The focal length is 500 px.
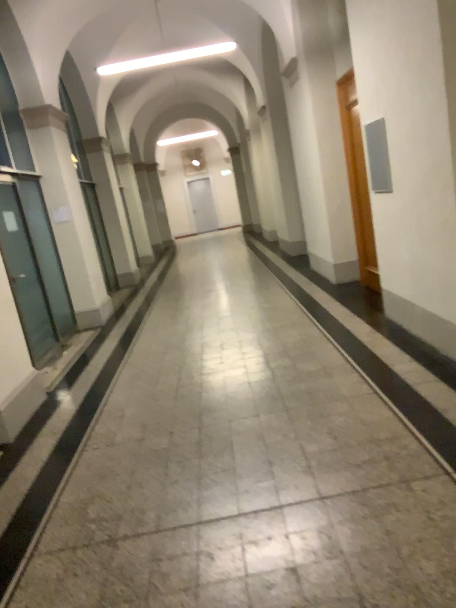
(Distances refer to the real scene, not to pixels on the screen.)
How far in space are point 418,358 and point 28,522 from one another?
2830 mm

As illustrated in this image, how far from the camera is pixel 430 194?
3.44 m

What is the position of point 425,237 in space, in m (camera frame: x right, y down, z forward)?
(1.45, -0.44, 3.63)

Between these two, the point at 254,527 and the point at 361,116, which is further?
the point at 361,116

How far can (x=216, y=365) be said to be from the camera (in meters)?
4.47

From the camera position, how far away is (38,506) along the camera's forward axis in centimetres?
278

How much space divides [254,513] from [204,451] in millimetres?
719

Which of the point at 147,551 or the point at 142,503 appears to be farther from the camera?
the point at 142,503

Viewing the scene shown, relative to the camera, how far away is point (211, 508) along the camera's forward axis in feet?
8.03

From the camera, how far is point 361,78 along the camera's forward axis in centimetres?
439

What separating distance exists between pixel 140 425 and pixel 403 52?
3201 millimetres

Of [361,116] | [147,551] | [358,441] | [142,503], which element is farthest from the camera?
[361,116]

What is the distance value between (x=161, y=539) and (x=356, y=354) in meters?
2.33

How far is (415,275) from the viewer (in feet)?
12.9

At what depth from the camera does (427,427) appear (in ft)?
9.14

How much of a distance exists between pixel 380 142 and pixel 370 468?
280cm

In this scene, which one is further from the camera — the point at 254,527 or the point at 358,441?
the point at 358,441

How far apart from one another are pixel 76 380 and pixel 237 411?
1985 millimetres

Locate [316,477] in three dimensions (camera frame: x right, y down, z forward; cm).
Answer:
(45, 92, 253)

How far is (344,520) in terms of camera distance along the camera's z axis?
2.18 meters

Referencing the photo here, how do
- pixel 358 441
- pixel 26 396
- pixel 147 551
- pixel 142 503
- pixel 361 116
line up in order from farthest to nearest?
1. pixel 361 116
2. pixel 26 396
3. pixel 358 441
4. pixel 142 503
5. pixel 147 551

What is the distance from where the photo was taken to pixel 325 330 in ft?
15.9

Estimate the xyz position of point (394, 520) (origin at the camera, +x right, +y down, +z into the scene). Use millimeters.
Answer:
(716, 953, 2127)
